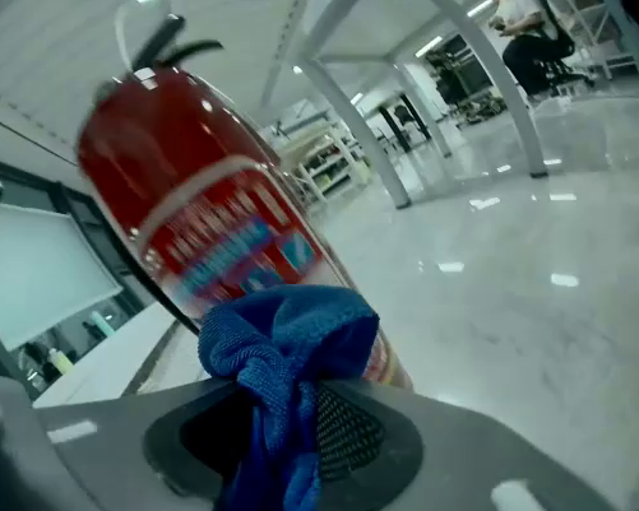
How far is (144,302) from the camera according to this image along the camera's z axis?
1613mm

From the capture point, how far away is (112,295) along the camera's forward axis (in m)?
1.28

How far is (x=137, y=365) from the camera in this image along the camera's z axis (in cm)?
75.7

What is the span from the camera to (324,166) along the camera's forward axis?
4.07 meters

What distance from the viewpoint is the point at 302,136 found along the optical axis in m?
1.62

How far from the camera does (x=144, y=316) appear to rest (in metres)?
1.19

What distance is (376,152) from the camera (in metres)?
0.70

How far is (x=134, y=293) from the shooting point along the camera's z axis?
1.55 meters

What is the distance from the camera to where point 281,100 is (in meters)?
3.95
